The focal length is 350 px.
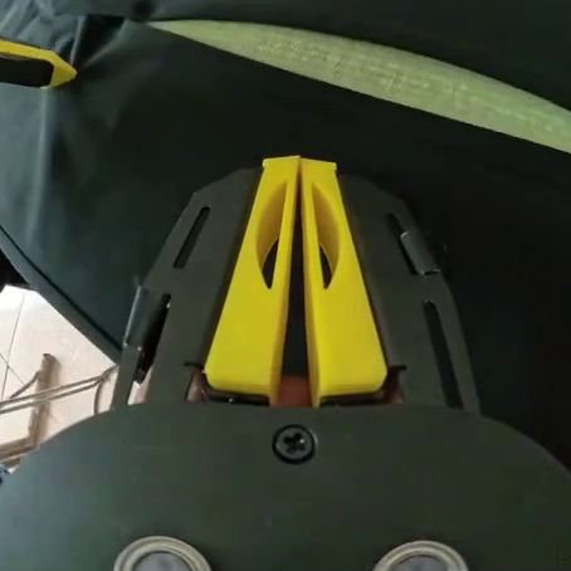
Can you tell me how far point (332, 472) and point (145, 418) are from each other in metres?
0.031

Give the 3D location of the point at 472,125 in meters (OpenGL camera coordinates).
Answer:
(0.140, 0.110, -0.219)

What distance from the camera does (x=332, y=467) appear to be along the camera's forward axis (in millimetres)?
54

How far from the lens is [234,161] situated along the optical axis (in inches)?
10.66

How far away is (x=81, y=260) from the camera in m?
0.312

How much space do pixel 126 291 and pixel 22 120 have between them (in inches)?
11.45

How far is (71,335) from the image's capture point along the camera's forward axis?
1.313 m

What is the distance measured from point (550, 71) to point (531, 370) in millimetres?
234

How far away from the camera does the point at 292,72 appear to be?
255 millimetres

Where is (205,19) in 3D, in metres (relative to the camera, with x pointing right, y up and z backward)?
(-0.086, 0.261, -0.282)

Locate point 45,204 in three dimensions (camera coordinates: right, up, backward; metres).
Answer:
(-0.259, 0.070, -0.326)

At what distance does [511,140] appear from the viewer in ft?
0.703

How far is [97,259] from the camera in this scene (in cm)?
30.7

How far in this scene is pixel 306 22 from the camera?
252 mm

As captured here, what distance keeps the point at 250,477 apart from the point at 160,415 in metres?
0.018

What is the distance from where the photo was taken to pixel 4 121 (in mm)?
363
